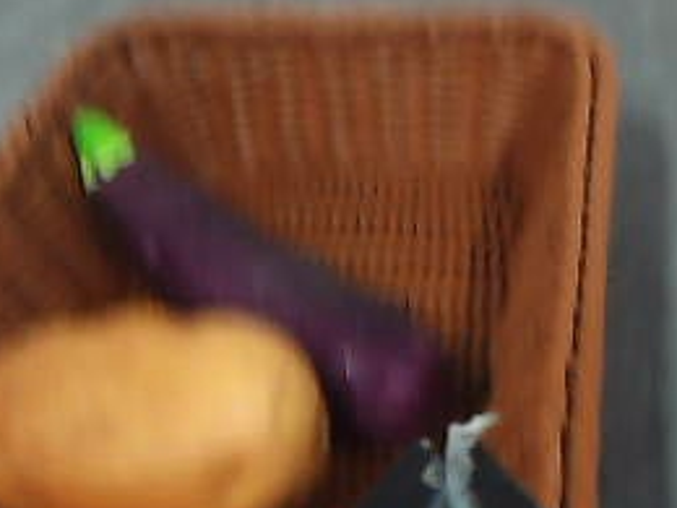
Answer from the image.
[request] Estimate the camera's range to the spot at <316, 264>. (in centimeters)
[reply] 34.1
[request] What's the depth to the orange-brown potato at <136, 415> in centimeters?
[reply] 28.0
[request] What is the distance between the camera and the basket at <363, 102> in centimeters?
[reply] 43.5
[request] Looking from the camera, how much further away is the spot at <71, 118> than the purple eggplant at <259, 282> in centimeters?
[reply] 6.9
